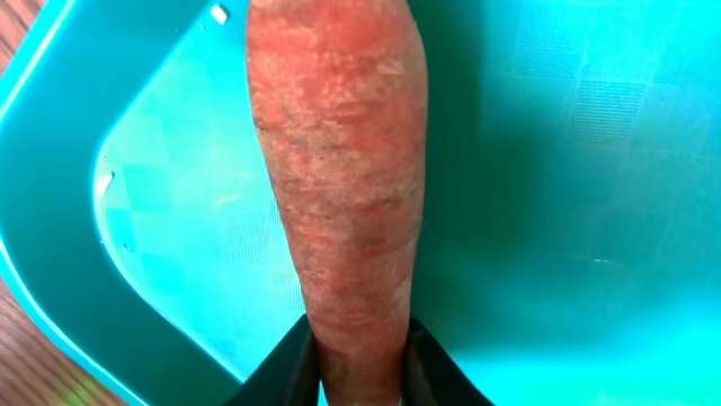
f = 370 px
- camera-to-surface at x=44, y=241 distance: 0.089 m.
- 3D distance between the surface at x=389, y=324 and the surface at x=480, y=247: 0.028 m.
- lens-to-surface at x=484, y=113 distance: 0.074 m.
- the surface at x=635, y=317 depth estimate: 0.087 m.
